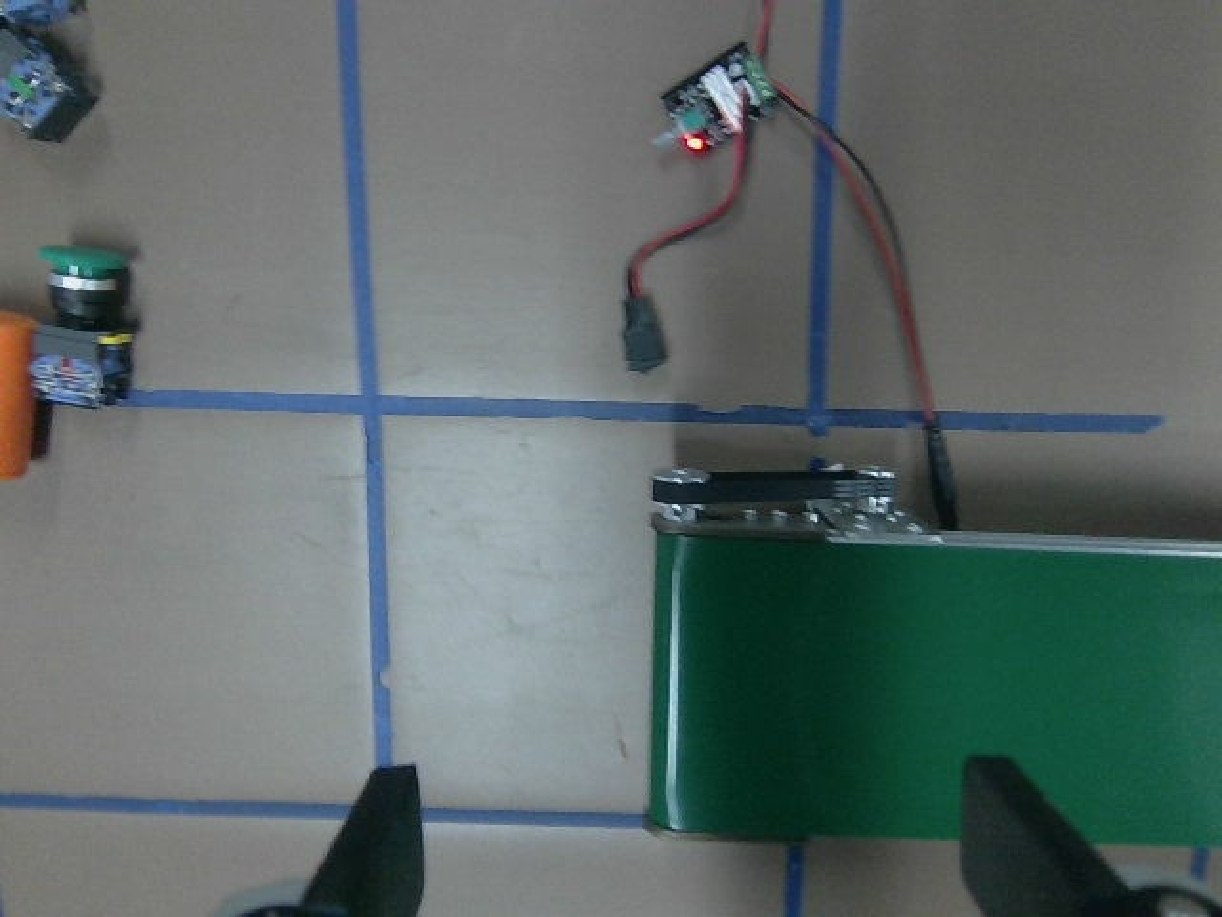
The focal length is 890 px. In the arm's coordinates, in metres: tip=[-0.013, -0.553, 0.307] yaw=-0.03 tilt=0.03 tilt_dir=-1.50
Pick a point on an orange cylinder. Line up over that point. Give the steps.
Orange cylinder: pixel (14, 325)
Where the gripper would land: (641, 481)
Gap right in the image ≈ -0.310 m
Gap up in the image ≈ 0.092 m
Image right, in the arm's axes = (cos(yaw), sin(yaw)) = (cos(-0.03), sin(-0.03)) = (1.000, -0.030)
Image up, in the arm's axes = (-sin(yaw), cos(yaw)) = (0.030, 1.000)
Move = gap right × image right + gap up × image up = -0.310 × (1.000, -0.030) + 0.092 × (0.030, 1.000) = (-0.307, 0.101) m
Goal = tip + move = (-0.013, -0.553) + (-0.307, 0.101) = (-0.320, -0.452) m
Distance to move = √((-0.307)² + 0.101²) = 0.323 m
Lined up before moving (within 0.02 m)? 0.323 ≥ 0.02, so no
